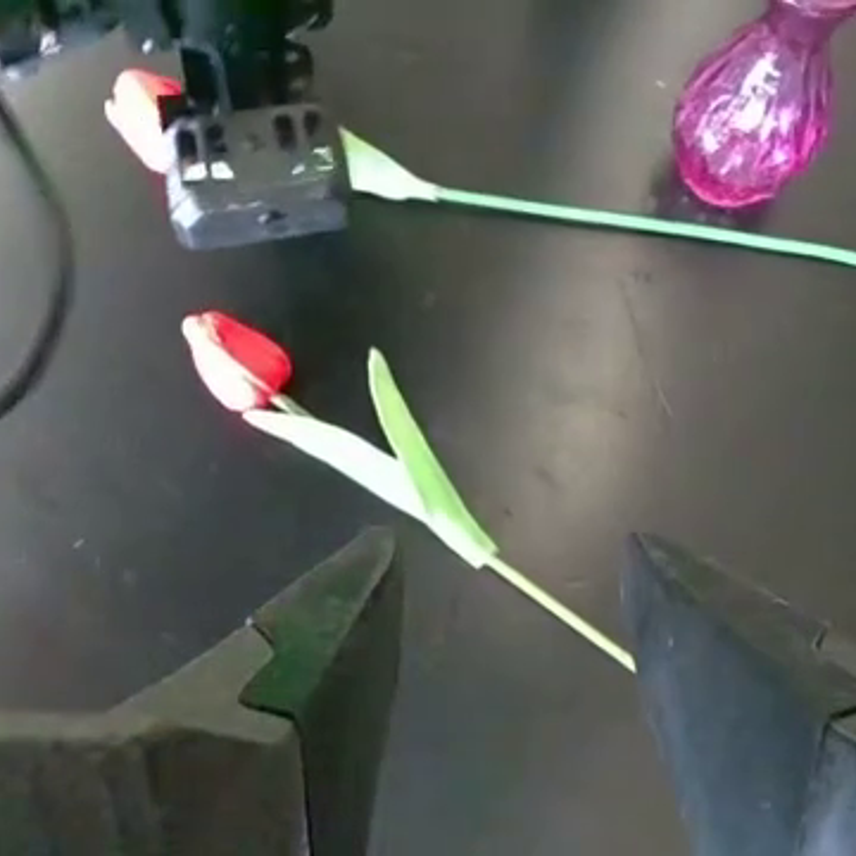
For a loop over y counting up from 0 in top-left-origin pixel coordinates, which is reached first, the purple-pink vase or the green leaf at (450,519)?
the purple-pink vase

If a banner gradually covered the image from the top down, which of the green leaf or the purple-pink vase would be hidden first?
the purple-pink vase

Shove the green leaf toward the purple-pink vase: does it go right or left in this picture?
right

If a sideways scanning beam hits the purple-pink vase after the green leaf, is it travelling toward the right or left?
right

